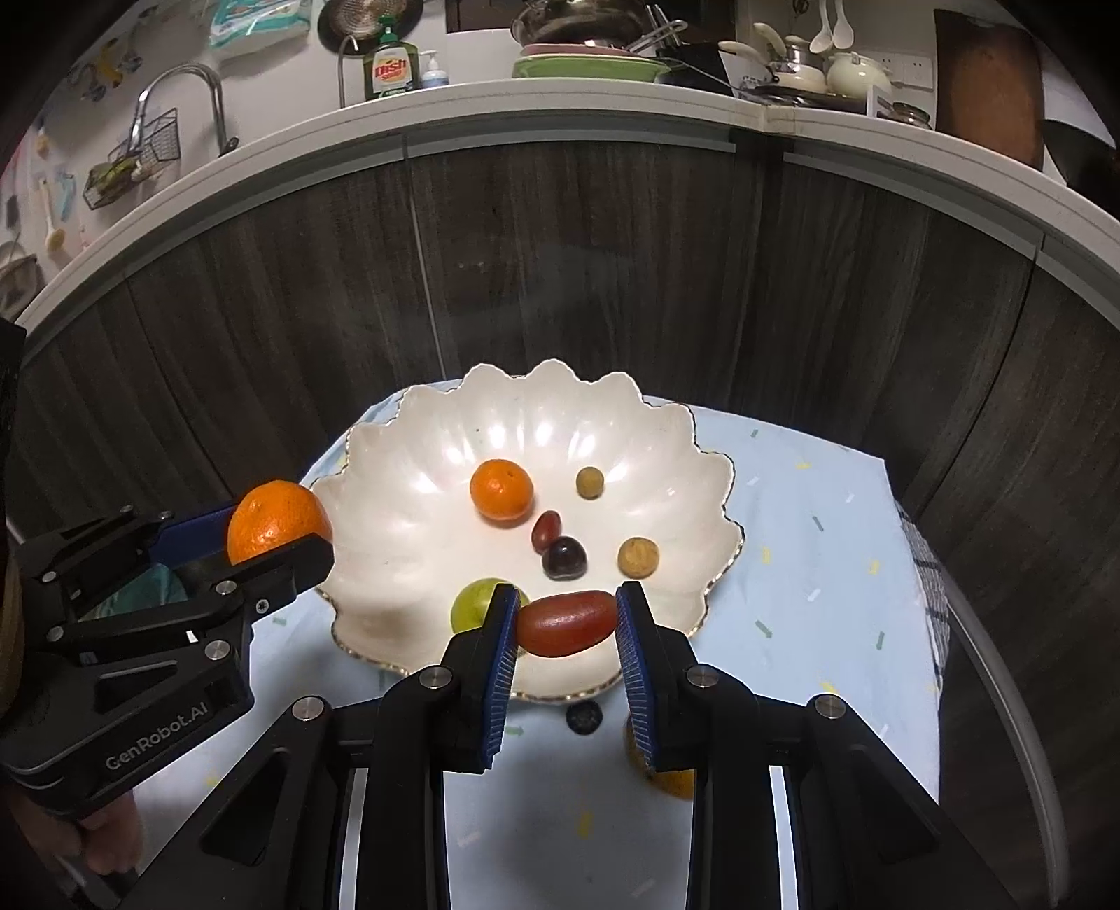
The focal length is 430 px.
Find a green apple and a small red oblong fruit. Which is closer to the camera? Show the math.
Green apple: pixel (468, 611), depth ≈ 22.3 cm
Small red oblong fruit: pixel (561, 624), depth ≈ 10.8 cm
Compare the depths: 10.8 < 22.3
Answer: small red oblong fruit
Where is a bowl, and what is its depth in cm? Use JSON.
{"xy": [414, 542], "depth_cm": 30.7}
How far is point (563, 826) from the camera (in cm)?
17.6
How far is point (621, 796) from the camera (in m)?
0.187
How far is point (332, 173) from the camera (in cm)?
31.3
